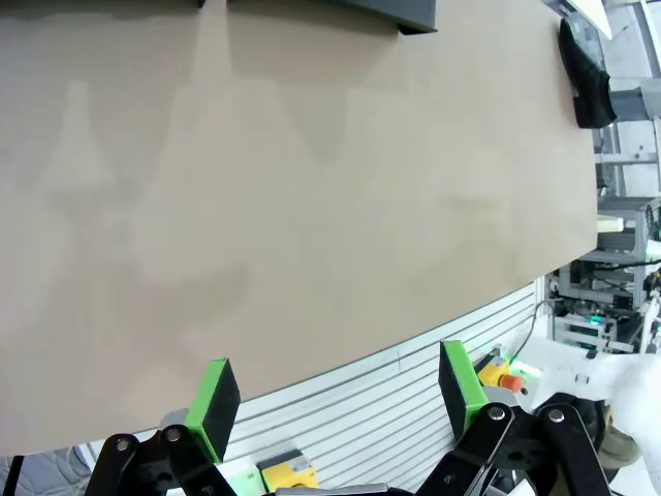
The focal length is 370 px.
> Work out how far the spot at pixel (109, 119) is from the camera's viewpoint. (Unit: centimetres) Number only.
26.1
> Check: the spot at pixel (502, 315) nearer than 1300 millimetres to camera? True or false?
True
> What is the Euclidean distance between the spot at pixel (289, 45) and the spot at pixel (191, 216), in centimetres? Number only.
19.6
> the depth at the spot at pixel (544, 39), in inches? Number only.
24.2
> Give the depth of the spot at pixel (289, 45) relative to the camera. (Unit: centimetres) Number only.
33.7
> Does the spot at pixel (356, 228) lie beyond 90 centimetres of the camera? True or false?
False
